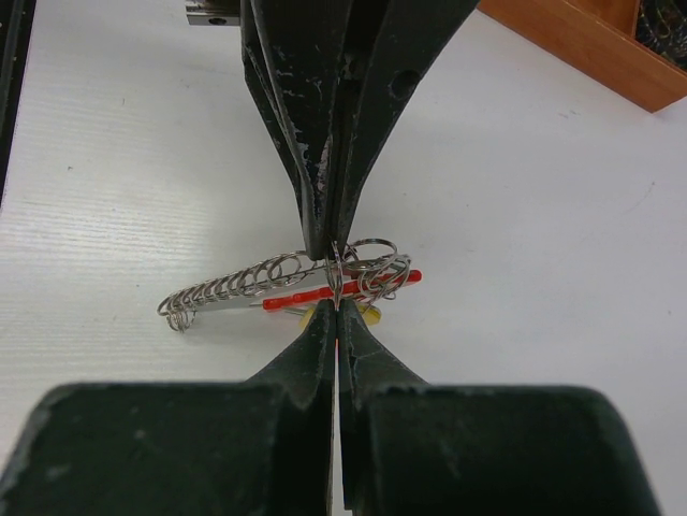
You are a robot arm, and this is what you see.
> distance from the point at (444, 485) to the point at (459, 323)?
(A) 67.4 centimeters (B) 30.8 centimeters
(B)
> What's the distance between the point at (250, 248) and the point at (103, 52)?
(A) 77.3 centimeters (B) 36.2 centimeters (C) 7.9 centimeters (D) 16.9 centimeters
(D)
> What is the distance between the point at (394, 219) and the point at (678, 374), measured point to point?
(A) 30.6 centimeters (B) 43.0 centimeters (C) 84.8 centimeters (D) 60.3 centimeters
(A)
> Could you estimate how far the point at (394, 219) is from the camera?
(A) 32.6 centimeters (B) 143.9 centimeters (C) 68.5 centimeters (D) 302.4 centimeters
(A)
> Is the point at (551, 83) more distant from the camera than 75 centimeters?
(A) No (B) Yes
(A)
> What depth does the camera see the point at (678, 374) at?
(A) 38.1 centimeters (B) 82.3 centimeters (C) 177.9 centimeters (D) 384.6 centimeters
(A)
